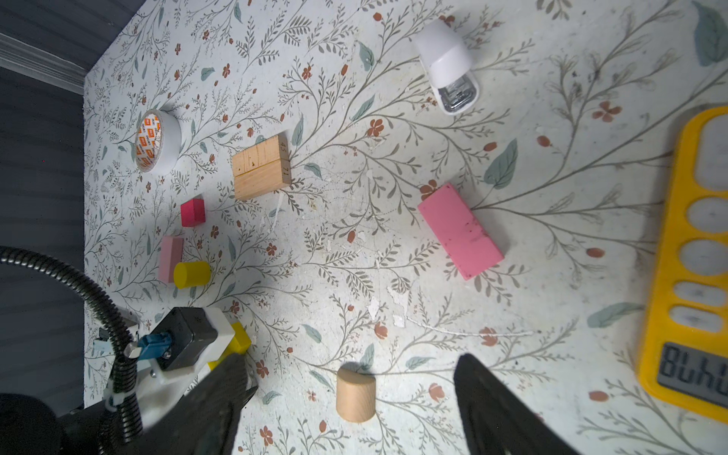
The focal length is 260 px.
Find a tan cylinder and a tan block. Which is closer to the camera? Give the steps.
Tan cylinder: at (355, 386), depth ≈ 20.8 cm
Tan block: at (269, 177), depth ≈ 27.0 cm
Comparison: 20.8 < 27.0
Closer: tan cylinder
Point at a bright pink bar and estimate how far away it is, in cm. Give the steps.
Pixel: (468, 245)
Endpoints: (442, 244), (477, 219)
Apparent size = √((477 - 442)² + (244 - 219)²) = 43 px
Actual size ≈ 2.8 cm
Depth = focal length · actual size / apparent size = 260 · 2.8 / 43 = 16.9 cm
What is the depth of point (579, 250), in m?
0.156
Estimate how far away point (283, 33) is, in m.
0.291
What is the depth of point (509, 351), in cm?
17.2
